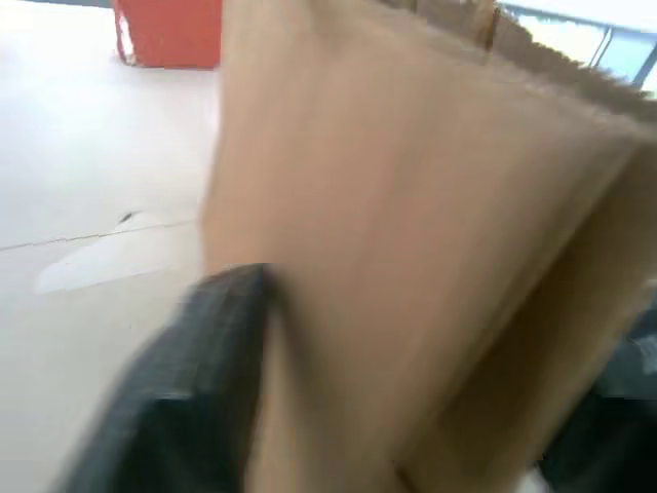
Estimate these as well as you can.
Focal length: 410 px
Seen from the camera, point (52,260) lies further off than point (330,333) by about 13 cm.
Seen from the camera, point (263,271) lies further off than point (635,148) by about 3 cm.
Seen from the camera, point (47,247) lies further off than point (324,300) by about 14 cm.
The depth of point (232,355) is 6 cm.
A string stretched from point (330,333) to point (635,148) would measure 6 cm.
The vector from point (52,260) to point (324,300) has a length of 19 cm.
The distance from point (47,247) to point (232,355) is 21 cm.
